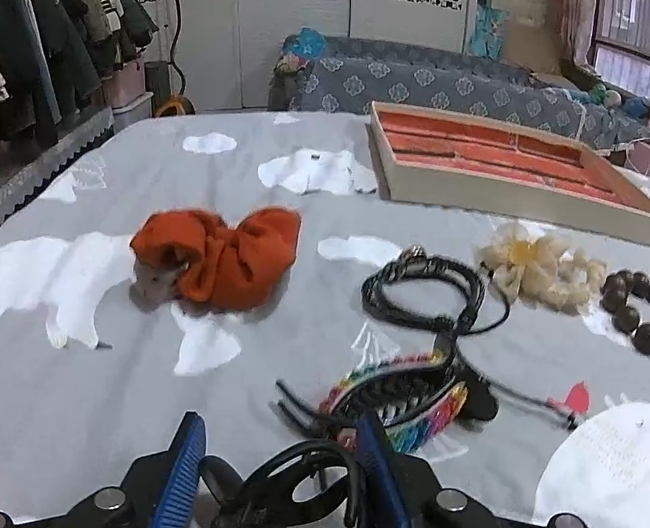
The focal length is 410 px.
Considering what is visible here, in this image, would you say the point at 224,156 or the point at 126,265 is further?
the point at 224,156

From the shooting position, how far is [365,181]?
0.37 m

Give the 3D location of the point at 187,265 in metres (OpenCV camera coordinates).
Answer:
(-0.070, 0.000, 0.202)

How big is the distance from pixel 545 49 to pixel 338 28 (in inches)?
76.90

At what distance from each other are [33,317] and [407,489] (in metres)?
0.22

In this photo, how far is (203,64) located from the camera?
10.414 feet

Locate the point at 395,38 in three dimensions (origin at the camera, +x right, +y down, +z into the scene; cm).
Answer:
(65.1, -197.3, 318.2)

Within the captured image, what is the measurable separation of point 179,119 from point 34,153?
148.7 centimetres

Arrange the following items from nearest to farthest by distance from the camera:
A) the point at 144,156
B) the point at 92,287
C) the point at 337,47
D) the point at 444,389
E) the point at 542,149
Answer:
1. the point at 444,389
2. the point at 92,287
3. the point at 144,156
4. the point at 542,149
5. the point at 337,47

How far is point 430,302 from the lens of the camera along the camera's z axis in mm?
234

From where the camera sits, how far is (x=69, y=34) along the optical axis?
4.247 feet

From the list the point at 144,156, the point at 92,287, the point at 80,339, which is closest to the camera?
the point at 80,339

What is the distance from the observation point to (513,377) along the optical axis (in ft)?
0.62

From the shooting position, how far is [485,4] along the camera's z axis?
2.99 metres

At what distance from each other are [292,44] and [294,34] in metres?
0.71

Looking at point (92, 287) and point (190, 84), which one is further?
point (190, 84)

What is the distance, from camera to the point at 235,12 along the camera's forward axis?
2.96m

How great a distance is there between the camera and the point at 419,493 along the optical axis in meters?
0.07

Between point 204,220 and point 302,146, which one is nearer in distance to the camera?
point 204,220

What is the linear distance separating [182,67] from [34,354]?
3622 mm

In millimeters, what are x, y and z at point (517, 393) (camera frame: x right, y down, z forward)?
(96, 60, 179)

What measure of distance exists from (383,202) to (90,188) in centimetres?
25.9

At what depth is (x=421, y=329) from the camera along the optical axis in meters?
0.21
